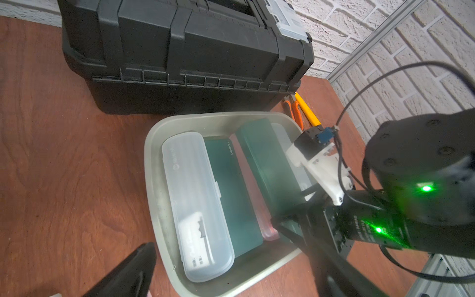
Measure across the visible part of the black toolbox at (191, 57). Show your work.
Physical size ≈ 39.1 cm
Endpoints: (65, 57), (313, 57)
Apparent size = 313 - 65 = 248 px
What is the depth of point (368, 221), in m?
0.17
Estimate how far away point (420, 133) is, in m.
0.13
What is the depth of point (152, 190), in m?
0.22
